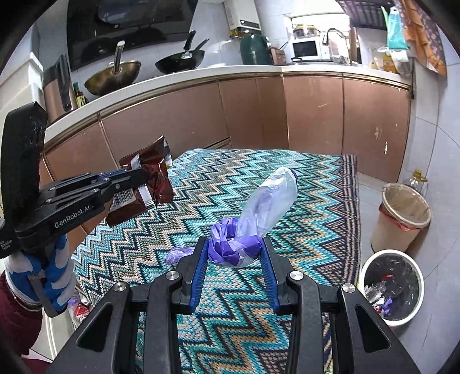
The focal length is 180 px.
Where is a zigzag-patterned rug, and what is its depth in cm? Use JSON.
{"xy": [233, 333], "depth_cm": 16.5}
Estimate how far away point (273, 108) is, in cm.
109.1
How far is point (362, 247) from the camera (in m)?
0.667
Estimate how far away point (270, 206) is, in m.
0.122
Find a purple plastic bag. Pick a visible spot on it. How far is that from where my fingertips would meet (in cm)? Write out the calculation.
Where the fingertips would meet: at (235, 244), depth ≈ 12.9 cm
Purple plastic bag: at (226, 251), depth ≈ 10.3 cm
Ahead = object depth − fingertip depth = 10.3 − 12.9 = -2.6 cm
Right of the fingertips ≈ -0.6 cm
Down from the fingertips ≈ -0.3 cm
Total distance = √(ahead² + right² + down²) = √((-2.6)² + (-0.6)² + (-0.3)²) = 2.7 cm
